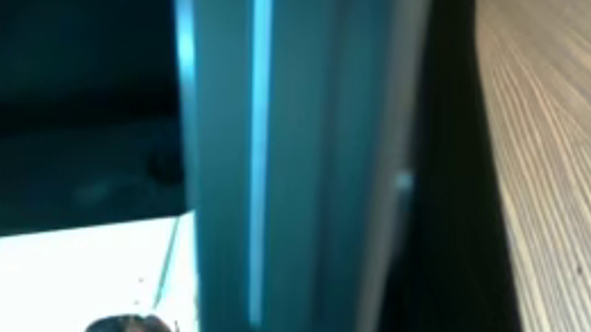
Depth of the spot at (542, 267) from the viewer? about 0.465 m
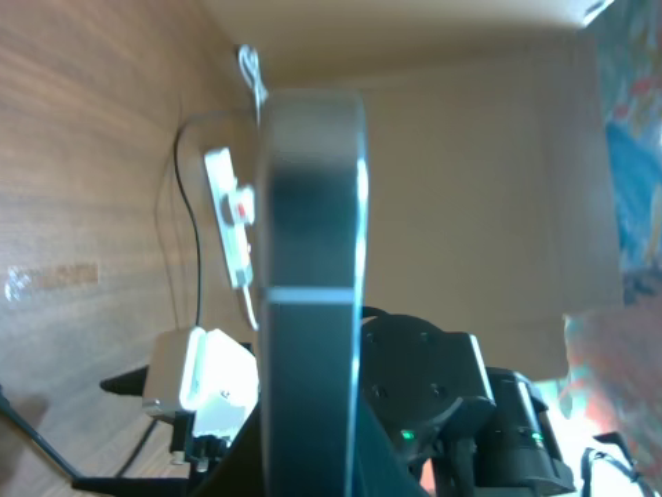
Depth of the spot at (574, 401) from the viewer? about 2.430 m
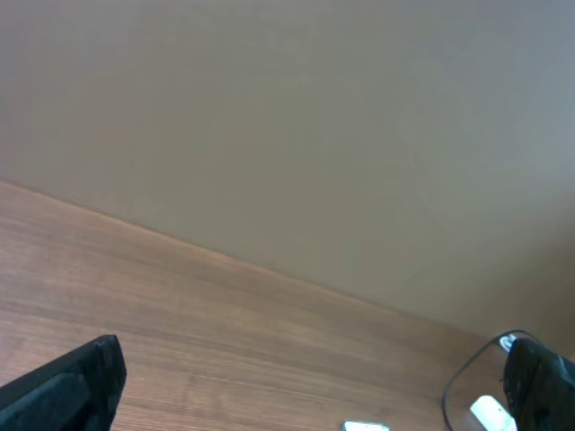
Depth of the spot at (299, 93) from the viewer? about 0.600 m
